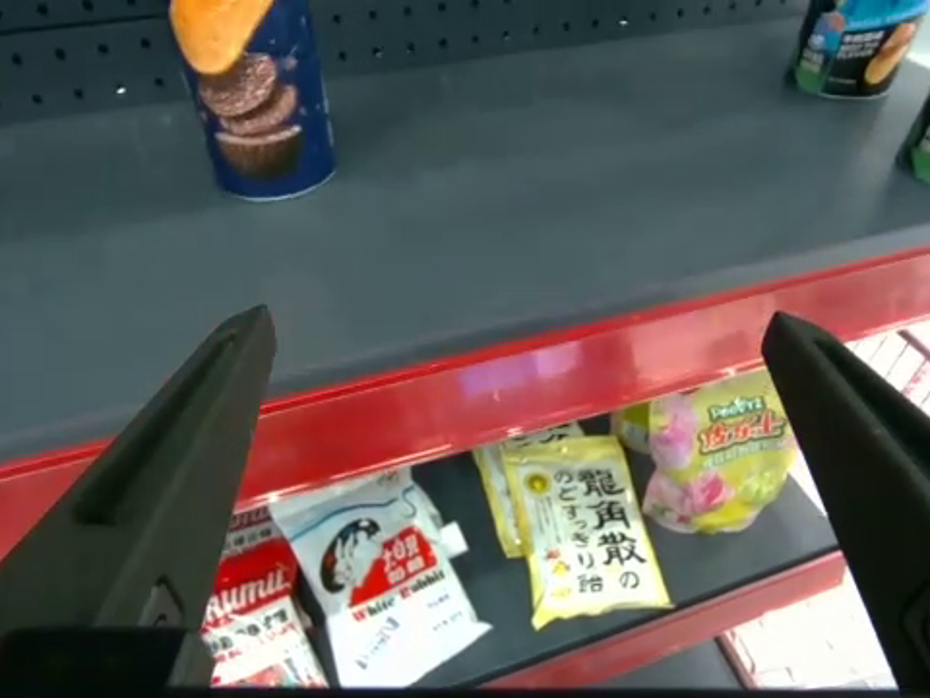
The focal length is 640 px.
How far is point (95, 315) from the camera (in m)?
0.28
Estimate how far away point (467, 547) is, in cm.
64.1
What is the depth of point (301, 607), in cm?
59.3
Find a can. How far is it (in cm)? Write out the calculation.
Pixel: (247, 41)
Edge pixels: (196, 106), (322, 80)
Size in the image = √((322 - 196)² + (106 - 80)²) = 129 px
True size ≈ 6.2 cm
Depth = focal length · true size / size in the image = 640 · 6.2 / 129 = 30.8 cm
